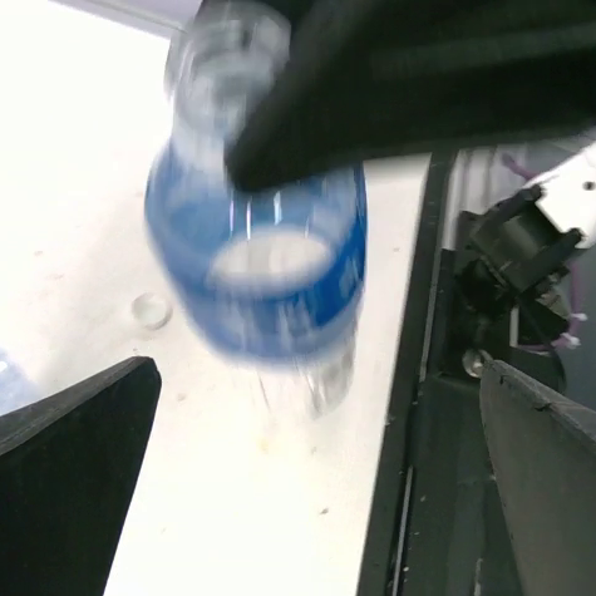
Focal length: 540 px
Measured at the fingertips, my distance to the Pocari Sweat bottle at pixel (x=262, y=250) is 4 centimeters.
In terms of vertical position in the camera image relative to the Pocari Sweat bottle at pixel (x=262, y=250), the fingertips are further down.
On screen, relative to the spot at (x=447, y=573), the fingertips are higher.
